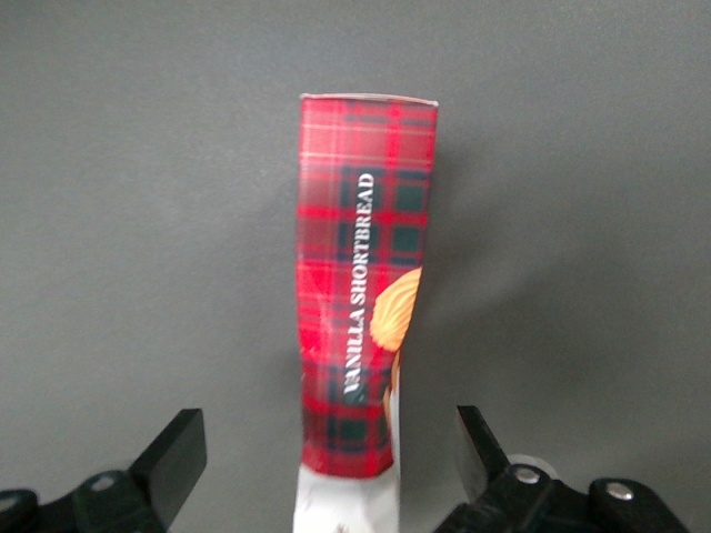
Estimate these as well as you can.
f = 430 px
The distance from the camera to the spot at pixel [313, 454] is 0.14 m.
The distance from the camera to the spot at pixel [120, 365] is 0.25 m.
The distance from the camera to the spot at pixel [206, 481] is 0.26 m.
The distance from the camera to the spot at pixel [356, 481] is 0.14 m.
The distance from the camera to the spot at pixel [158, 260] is 0.24 m.
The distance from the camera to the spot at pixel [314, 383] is 0.14 m.
